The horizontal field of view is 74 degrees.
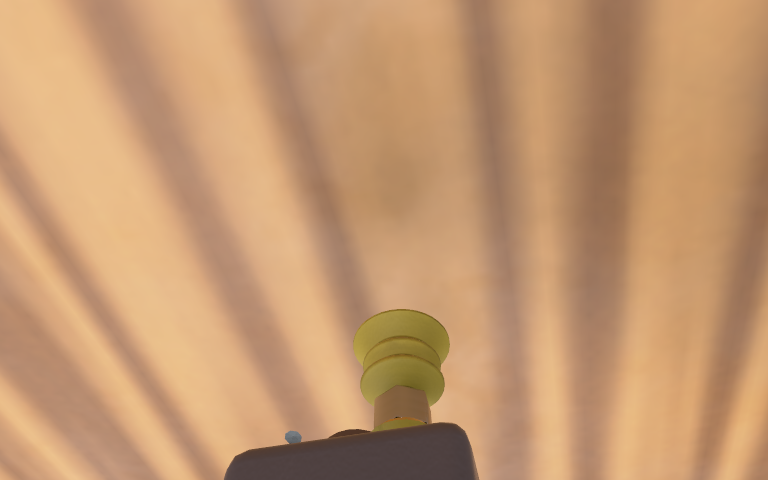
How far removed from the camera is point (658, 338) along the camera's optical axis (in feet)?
0.663

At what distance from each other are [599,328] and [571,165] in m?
0.074

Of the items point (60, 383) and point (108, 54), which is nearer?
point (108, 54)

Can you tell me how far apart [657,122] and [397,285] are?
9.9 centimetres

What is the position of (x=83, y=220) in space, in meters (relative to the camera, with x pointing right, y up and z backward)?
(-0.102, 0.007, -0.174)

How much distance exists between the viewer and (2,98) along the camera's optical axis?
0.495 ft

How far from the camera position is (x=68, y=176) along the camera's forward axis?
0.541ft

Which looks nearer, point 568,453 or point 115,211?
point 115,211

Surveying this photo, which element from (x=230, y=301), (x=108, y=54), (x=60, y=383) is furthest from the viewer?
(x=60, y=383)

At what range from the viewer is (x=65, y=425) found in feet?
0.772

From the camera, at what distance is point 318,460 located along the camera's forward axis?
6.2 centimetres

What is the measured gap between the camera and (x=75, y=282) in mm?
189

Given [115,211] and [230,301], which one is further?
[230,301]

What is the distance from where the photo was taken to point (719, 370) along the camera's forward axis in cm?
21.2

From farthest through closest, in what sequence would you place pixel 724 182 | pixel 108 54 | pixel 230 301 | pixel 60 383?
pixel 60 383 → pixel 230 301 → pixel 724 182 → pixel 108 54

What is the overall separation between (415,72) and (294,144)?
4.3 cm

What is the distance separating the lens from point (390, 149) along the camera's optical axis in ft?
0.521

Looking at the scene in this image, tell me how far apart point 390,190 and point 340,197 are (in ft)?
0.055

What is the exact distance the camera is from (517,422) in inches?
9.11

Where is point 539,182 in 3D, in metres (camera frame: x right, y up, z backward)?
(0.050, 0.018, -0.165)

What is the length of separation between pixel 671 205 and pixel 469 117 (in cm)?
7.5

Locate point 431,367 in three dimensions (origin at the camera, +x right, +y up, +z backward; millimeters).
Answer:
(11, -29, -117)

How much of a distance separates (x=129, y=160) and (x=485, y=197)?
114mm
